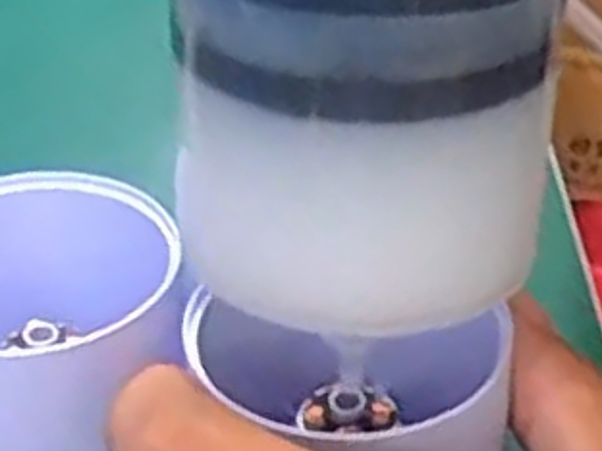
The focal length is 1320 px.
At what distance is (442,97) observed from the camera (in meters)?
0.162

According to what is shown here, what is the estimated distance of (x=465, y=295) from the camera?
7.07 inches

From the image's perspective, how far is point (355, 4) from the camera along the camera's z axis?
15.5 centimetres

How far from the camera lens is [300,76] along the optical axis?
16.1 cm

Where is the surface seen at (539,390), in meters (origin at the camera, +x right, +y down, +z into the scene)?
(0.037, 0.026, 0.206)

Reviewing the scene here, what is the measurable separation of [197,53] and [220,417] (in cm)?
4.7

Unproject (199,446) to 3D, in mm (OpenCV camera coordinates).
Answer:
(-13, 28, 168)

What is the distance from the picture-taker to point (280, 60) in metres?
0.161

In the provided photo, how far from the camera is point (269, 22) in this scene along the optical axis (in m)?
0.159

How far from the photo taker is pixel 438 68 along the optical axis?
15.9 centimetres

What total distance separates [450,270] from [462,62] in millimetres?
31

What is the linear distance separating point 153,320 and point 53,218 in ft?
0.133

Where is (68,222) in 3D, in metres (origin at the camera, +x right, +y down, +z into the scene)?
(-0.042, -0.001, 0.238)

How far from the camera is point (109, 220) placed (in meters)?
0.238

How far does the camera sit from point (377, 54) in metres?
0.157
